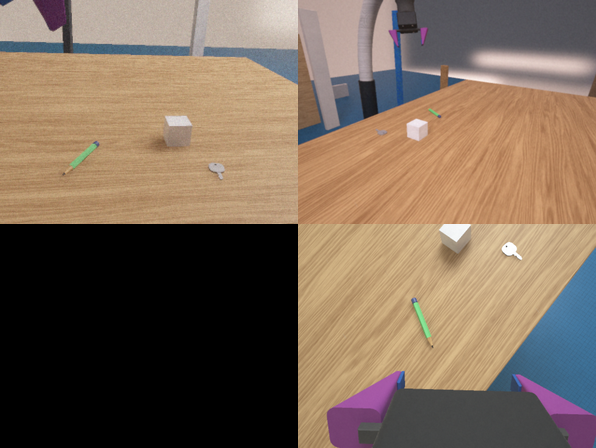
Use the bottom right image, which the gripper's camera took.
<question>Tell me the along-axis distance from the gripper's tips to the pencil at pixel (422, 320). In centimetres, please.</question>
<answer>approximately 24.7 cm</answer>
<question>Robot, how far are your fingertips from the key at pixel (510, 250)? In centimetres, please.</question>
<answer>approximately 33.3 cm</answer>
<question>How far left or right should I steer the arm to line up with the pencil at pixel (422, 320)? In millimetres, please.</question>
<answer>left 53 mm</answer>
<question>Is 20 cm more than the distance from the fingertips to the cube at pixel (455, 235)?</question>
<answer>no</answer>
